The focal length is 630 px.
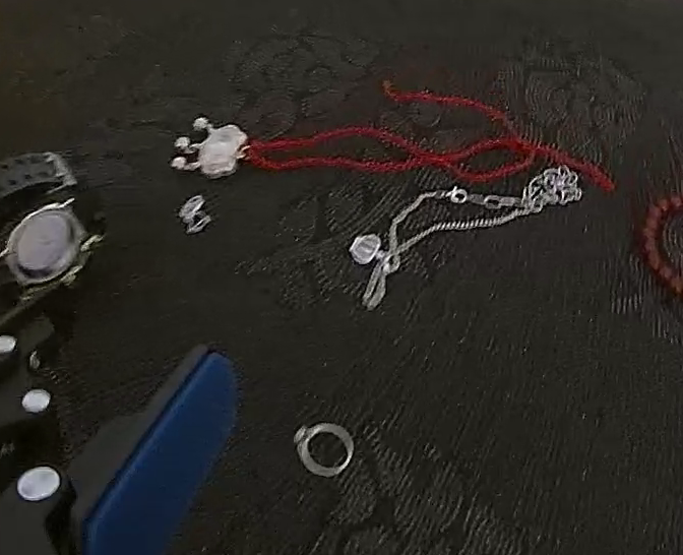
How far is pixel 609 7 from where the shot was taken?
37.0 cm

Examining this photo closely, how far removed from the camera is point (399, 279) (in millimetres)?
275

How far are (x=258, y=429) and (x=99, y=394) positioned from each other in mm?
73

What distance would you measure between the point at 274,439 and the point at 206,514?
0.042 meters

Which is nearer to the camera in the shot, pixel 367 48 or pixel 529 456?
pixel 529 456

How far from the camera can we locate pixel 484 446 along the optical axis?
235mm

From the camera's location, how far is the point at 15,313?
0.578 ft

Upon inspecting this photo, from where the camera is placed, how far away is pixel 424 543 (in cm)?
21.8

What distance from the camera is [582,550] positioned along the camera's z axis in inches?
8.25

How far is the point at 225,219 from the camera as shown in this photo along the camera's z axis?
296 millimetres

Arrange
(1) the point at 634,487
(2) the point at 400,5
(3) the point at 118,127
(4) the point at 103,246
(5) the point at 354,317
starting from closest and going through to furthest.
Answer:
(1) the point at 634,487, (5) the point at 354,317, (4) the point at 103,246, (3) the point at 118,127, (2) the point at 400,5

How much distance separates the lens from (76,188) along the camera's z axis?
0.850 feet

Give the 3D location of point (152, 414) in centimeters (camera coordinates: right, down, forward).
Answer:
(-3.1, 2.2, 9.7)

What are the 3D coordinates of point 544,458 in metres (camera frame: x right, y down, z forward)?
(0.076, 0.074, 0.230)

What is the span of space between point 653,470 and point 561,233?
120 mm

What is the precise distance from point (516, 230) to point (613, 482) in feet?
0.411

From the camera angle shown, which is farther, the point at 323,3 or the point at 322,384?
the point at 323,3
